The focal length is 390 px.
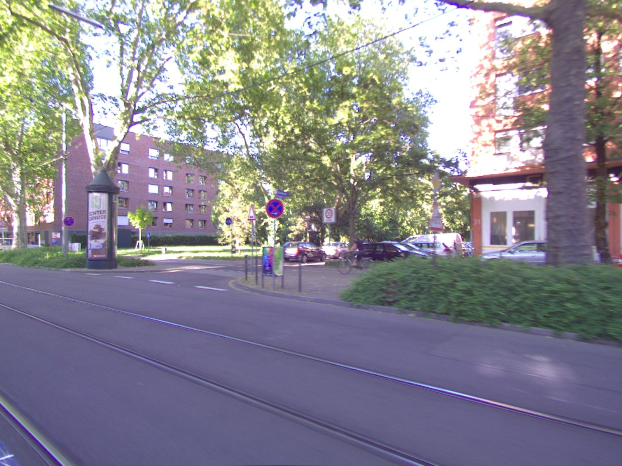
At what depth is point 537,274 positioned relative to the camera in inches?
302

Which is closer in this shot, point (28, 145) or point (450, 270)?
point (450, 270)

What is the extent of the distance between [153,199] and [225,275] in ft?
192

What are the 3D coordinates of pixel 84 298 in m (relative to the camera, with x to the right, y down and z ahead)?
(-6.17, 1.75, 10.11)

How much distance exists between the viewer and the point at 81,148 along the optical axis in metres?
60.3

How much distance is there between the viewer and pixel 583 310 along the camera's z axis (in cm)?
675

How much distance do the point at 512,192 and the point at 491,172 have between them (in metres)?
1.65

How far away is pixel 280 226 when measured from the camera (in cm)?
4128

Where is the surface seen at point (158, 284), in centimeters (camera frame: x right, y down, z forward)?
(-571, 184, 1404)

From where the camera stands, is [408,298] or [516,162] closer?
[408,298]

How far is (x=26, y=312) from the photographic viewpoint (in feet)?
26.3

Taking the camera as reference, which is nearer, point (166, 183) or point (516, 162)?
point (516, 162)

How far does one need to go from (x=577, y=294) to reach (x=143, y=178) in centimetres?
7204

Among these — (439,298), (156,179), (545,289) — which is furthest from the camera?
(156,179)

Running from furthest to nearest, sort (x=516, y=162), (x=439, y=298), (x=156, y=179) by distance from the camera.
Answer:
(x=156, y=179)
(x=516, y=162)
(x=439, y=298)

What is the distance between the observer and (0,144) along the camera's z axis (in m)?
30.5

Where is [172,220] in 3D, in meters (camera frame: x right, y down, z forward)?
(-27.05, -2.31, 73.49)

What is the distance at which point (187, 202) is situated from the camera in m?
76.5

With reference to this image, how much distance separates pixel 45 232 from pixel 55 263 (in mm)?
46586

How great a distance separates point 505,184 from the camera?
2011 centimetres

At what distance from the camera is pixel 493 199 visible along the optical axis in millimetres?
20586

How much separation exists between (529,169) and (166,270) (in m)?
18.5

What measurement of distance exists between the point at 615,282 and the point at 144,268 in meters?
20.3
